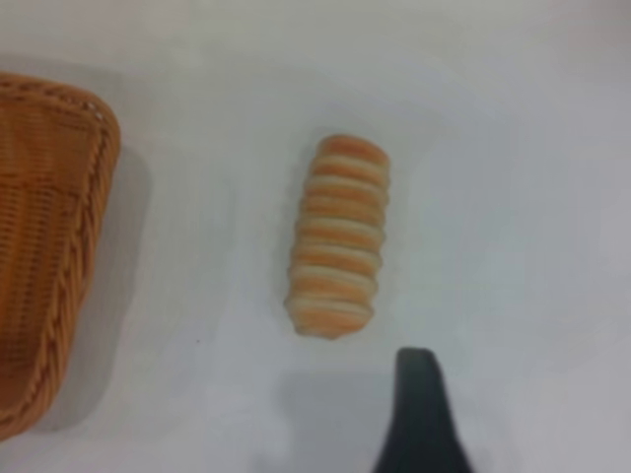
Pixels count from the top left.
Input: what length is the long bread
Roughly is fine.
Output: From one end to the other, the long bread is roughly 14 cm.
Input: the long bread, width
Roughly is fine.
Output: For the long bread, the width is 6 cm.
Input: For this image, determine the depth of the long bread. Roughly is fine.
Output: Looking through the camera, the long bread is about 40 cm away.
